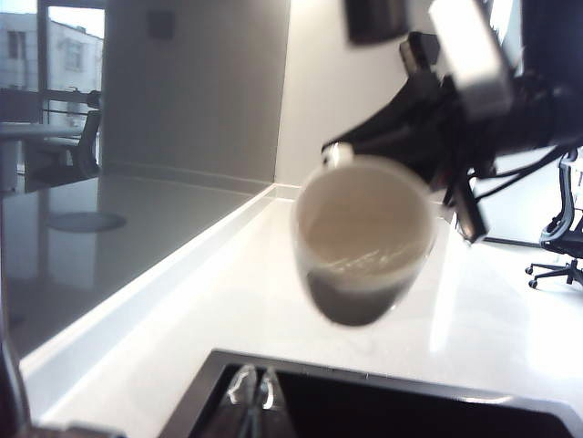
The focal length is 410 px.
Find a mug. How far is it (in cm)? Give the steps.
Position in the image: (363, 223)
Endpoints: (295, 204), (418, 270)
Size in pixels = √((418 - 295)² + (270 - 204)²) = 140 px
Real size ≈ 8.4 cm
Distance from the camera = focal length · real size / size in pixels = 410 · 8.4 / 140 = 24.6 cm
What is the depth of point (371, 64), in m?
1.268
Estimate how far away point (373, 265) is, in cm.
23.9
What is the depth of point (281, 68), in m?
1.261
